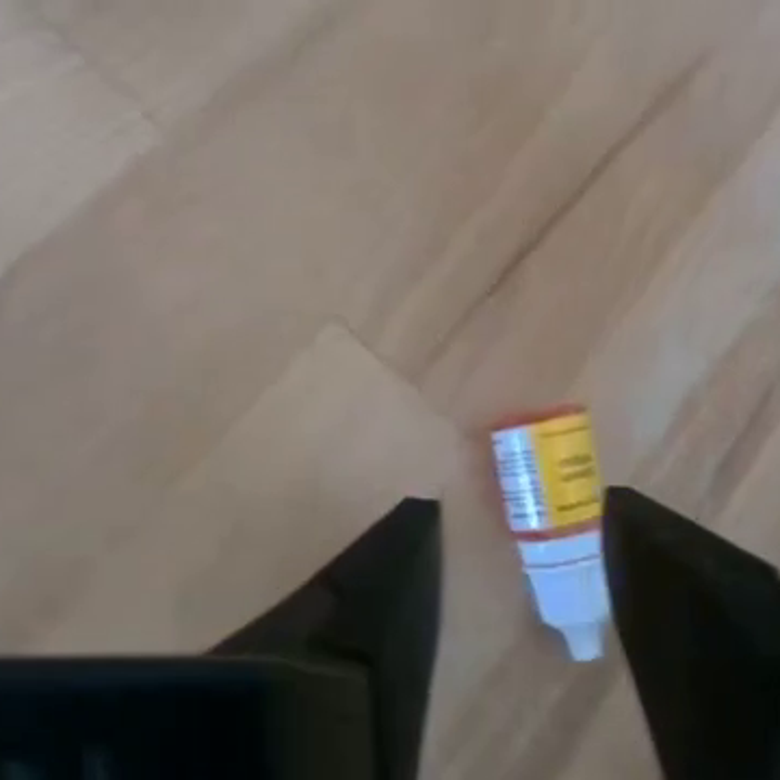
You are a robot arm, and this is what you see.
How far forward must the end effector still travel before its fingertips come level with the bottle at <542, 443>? Something like 2.3 centimetres.
